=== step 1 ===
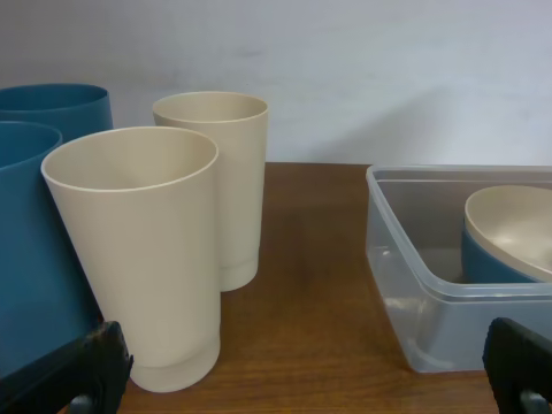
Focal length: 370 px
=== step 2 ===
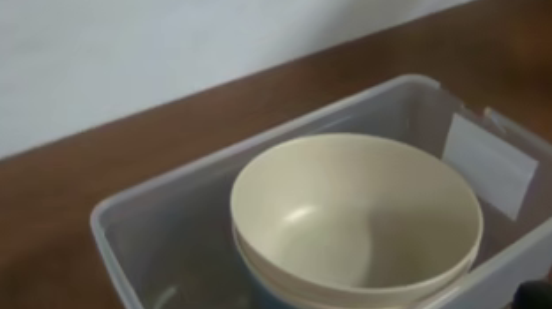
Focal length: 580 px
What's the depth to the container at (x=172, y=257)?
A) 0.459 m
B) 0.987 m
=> A
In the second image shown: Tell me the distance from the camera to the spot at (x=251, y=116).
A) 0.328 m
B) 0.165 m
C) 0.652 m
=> C
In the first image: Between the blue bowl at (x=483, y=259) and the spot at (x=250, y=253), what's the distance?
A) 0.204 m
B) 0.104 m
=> A
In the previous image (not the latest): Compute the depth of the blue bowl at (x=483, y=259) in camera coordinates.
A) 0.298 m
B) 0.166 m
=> A
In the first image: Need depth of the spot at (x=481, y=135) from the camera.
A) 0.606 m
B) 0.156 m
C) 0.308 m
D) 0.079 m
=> A
